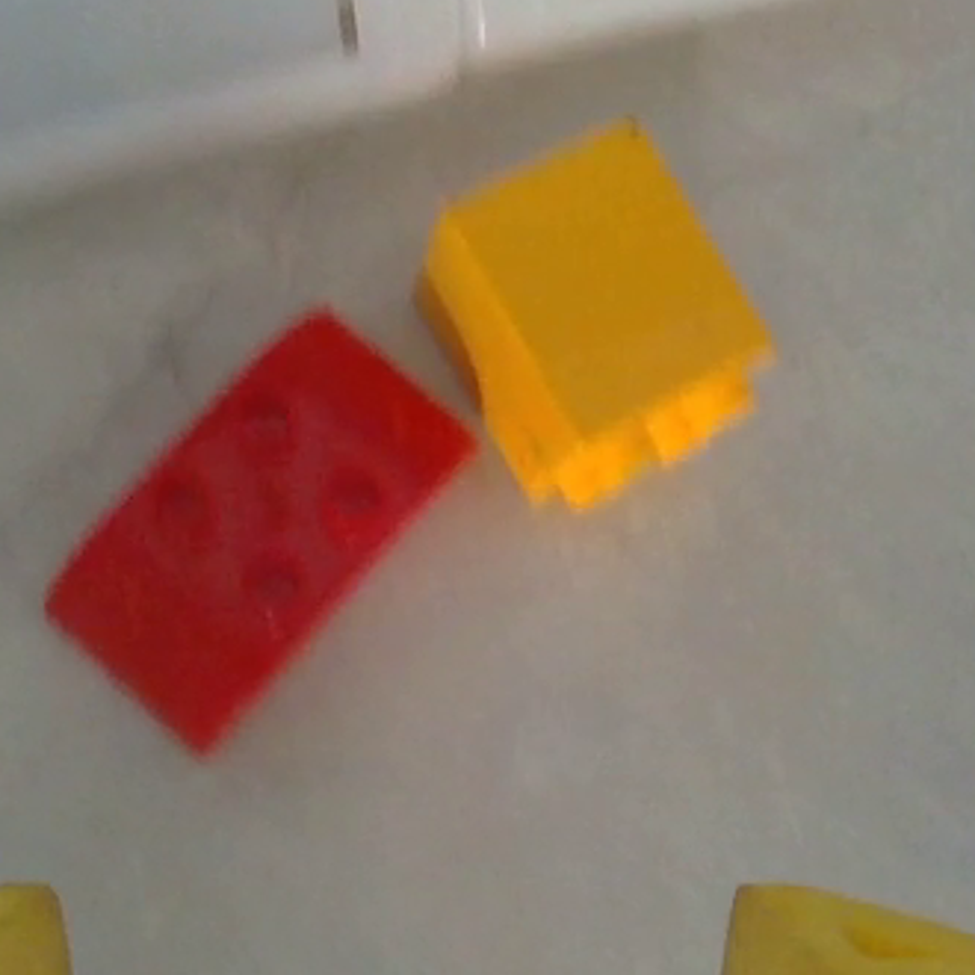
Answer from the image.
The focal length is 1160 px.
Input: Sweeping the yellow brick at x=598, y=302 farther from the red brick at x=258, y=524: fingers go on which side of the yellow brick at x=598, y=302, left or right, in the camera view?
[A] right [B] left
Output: [B] left
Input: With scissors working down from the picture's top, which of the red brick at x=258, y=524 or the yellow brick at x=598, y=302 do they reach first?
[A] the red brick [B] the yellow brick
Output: [B] the yellow brick
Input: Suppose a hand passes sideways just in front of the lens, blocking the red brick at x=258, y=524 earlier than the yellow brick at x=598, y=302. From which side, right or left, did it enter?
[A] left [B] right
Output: [A] left
